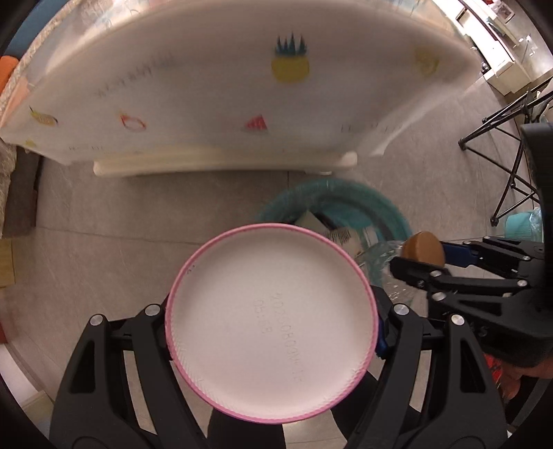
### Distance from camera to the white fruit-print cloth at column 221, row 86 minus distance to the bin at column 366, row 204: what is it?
Around -10.4 centimetres

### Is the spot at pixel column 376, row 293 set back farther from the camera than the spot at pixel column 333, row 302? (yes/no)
Yes

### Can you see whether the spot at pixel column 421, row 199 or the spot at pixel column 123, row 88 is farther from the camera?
The spot at pixel column 421, row 199

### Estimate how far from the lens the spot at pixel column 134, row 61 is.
Around 11.1 centimetres

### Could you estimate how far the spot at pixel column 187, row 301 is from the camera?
Around 6.0 centimetres

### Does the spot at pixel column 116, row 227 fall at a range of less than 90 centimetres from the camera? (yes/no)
Yes

